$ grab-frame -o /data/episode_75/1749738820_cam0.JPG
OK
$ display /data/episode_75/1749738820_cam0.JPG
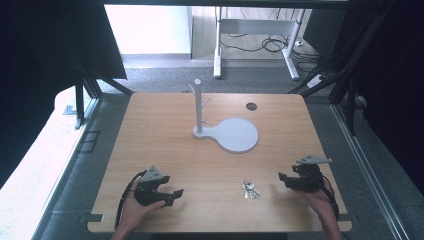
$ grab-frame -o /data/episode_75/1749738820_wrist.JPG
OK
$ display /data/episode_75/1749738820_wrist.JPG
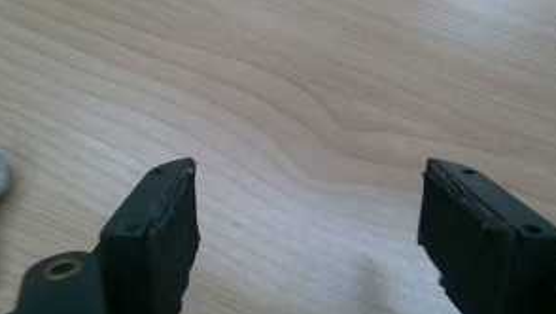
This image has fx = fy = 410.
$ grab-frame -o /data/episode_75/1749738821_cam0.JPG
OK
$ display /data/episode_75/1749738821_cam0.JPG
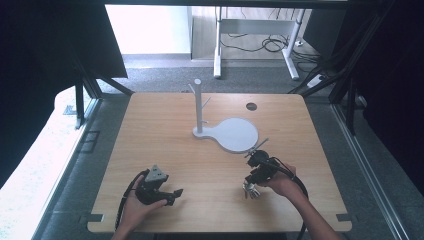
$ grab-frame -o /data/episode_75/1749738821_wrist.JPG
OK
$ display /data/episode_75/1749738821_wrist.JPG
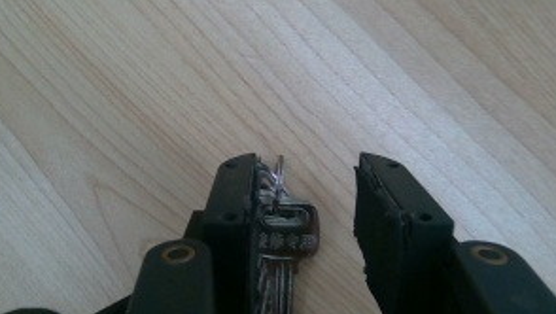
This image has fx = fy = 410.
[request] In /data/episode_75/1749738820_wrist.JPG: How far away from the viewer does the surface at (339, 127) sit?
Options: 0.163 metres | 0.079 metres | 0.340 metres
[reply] 0.163 metres
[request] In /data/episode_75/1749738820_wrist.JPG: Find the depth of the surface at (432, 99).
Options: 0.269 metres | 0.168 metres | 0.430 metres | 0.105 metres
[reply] 0.168 metres
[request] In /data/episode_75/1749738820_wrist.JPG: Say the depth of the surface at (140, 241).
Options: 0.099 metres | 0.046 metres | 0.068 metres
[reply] 0.068 metres
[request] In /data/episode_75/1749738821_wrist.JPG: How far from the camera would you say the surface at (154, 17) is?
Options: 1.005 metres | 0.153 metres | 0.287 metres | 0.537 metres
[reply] 0.153 metres
